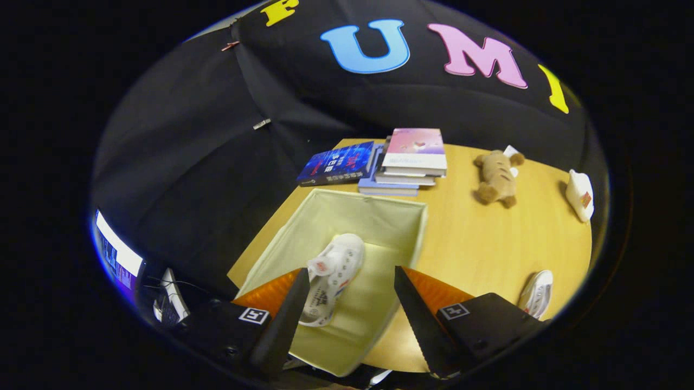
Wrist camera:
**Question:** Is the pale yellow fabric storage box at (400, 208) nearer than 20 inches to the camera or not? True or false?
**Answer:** true

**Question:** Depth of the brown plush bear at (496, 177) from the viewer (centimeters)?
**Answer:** 33.3 centimeters

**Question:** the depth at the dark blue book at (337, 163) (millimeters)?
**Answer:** 533 millimeters

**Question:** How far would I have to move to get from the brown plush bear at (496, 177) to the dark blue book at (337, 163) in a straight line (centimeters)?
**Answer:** 45.6 centimeters

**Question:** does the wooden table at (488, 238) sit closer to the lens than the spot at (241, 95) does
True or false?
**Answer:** true

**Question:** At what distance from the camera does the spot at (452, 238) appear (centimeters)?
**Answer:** 33.5 centimeters

